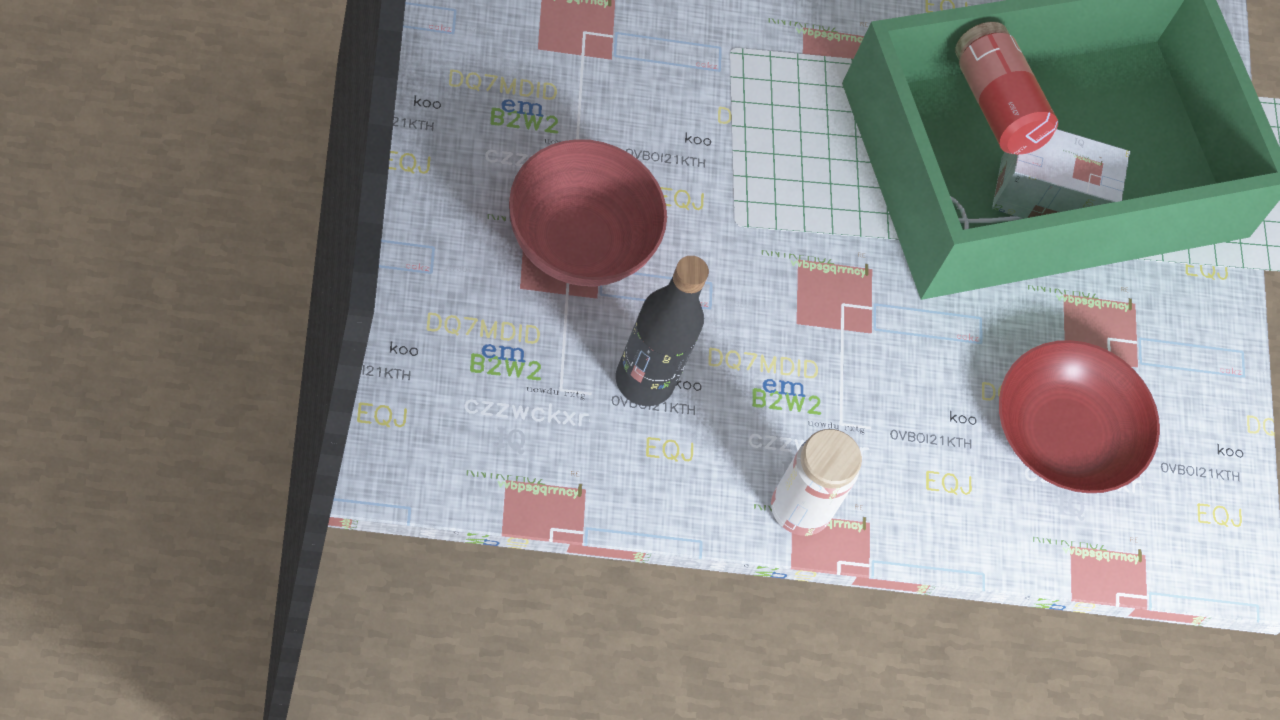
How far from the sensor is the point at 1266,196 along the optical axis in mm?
2771

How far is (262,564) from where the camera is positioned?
11.056ft

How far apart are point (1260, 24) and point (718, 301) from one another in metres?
1.619

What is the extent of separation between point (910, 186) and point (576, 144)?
1.112 ft

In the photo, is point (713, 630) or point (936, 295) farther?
point (713, 630)

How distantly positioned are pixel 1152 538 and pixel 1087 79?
1.730 feet

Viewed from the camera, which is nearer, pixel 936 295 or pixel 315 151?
pixel 936 295

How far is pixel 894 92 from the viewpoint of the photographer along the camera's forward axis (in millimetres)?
2723

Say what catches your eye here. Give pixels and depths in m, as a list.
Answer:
- bowl (1079, 416): 2.727 m

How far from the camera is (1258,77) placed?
3.981 meters

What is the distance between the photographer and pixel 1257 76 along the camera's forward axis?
398.1cm

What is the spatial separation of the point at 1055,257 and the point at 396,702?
1056mm

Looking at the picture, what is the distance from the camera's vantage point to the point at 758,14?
287.2 centimetres

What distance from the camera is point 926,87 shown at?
2.866 metres

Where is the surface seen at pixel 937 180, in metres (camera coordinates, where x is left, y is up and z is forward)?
(-0.294, 0.177, 2.678)

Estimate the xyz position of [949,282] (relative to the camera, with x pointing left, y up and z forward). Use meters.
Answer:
(-0.312, 0.078, 2.735)

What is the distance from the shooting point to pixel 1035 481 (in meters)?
2.690

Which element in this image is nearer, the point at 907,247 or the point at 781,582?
the point at 907,247
